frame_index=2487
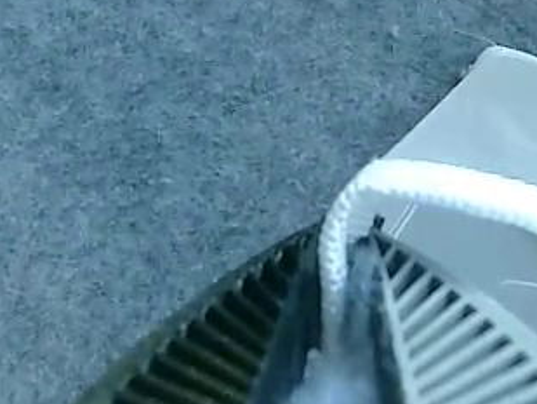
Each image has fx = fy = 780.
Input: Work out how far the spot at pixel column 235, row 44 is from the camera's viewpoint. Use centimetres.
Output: about 31.9 cm
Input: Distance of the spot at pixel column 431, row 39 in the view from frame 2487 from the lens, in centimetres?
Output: about 30.4 cm
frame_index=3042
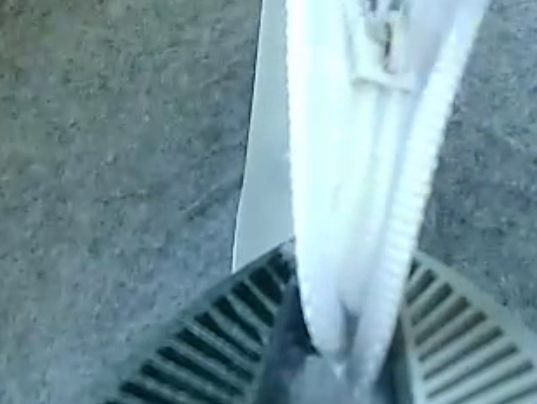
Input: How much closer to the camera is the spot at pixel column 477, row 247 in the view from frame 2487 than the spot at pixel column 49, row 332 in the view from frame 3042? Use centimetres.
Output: 5.1 cm
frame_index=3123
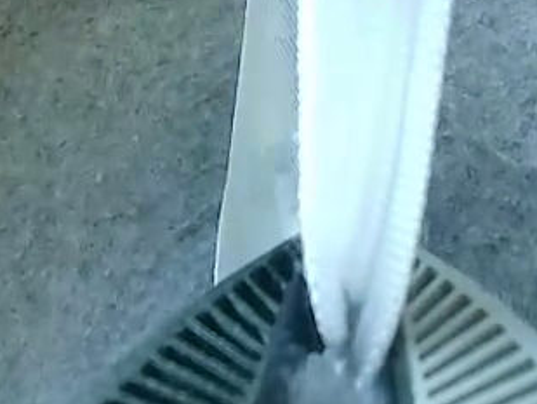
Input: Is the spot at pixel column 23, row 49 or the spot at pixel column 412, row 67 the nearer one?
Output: the spot at pixel column 412, row 67
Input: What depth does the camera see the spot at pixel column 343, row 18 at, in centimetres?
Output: about 10.6 cm
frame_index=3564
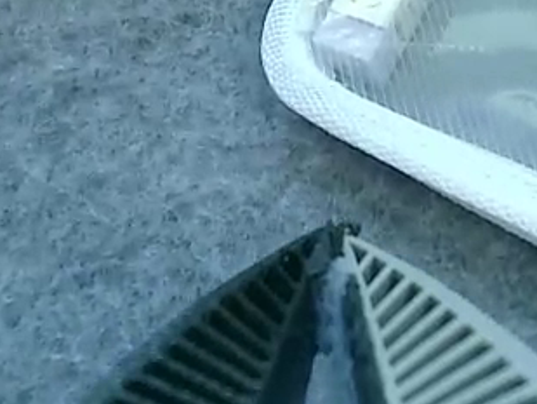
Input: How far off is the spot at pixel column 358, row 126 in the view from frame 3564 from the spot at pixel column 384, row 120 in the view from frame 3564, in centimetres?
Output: about 0.6 cm
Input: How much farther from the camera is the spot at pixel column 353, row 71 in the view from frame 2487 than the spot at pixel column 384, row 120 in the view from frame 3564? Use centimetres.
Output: 14.5 cm
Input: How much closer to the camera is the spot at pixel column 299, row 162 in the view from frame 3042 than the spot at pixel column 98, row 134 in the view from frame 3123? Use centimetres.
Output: 23.1 cm
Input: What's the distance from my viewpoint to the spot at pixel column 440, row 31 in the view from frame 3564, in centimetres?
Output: about 18.2 cm
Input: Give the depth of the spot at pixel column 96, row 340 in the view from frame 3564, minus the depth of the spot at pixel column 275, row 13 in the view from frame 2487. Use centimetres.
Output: -12.6 cm
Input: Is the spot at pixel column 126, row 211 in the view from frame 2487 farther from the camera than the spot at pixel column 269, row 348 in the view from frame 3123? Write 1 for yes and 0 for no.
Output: 1
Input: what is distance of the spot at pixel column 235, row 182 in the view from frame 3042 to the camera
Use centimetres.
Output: about 30.1 cm
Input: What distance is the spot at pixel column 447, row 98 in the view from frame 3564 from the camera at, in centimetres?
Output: about 17.7 cm
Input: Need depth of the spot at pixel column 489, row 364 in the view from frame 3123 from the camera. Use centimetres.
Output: about 9.5 cm
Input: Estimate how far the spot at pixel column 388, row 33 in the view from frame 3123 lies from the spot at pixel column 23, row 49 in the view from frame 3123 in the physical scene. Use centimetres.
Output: about 29.6 cm
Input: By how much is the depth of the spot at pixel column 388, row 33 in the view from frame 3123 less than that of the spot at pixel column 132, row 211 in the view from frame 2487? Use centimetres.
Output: 21.1 cm
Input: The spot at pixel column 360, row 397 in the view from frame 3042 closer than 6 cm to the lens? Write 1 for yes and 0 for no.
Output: 0
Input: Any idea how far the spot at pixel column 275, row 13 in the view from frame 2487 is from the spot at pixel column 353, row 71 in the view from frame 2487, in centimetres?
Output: about 4.1 cm
